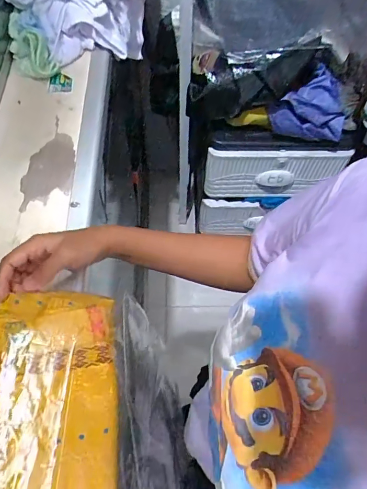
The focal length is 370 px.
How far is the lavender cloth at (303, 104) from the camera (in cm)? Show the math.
Opposite edges: (319, 63), (319, 141)
Real span: about 18.6 cm
Apparent span = 141 - 63 = 78 px
Distance = focal length * real span / apparent span = 370 * 18.6 / 78 = 88.2 cm
